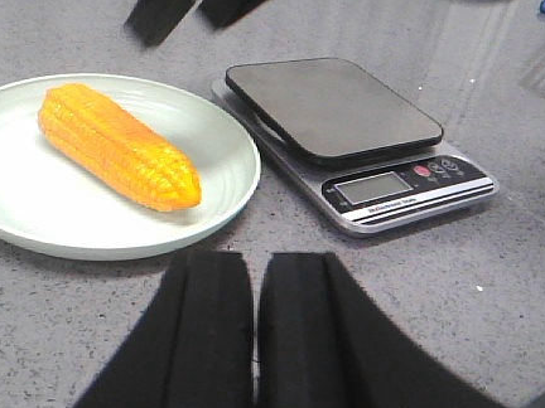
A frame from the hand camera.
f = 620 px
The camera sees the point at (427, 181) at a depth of 44.0 centimeters.
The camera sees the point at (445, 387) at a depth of 7.6 centimeters.
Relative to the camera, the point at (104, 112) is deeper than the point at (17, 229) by 7.8 centimeters.
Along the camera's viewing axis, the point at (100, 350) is 30.0 centimeters out.
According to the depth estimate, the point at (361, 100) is 49.2 centimeters from the camera.
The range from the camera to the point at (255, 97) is 47.3 centimeters.
